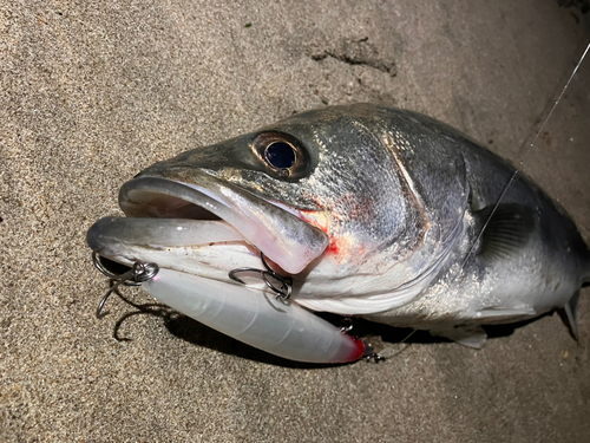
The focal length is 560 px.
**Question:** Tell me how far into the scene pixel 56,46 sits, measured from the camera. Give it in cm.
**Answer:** Approx. 31.9 cm.

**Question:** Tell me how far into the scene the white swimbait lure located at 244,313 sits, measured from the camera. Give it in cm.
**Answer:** Approx. 27.9 cm.

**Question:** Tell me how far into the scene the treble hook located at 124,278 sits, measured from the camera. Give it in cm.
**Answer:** Approx. 26.3 cm.

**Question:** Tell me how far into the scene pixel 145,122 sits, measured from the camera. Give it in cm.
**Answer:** Approx. 33.7 cm.

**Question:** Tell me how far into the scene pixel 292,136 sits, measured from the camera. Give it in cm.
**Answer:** Approx. 28.2 cm.

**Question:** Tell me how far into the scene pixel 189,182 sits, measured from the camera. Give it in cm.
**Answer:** Approx. 24.5 cm.

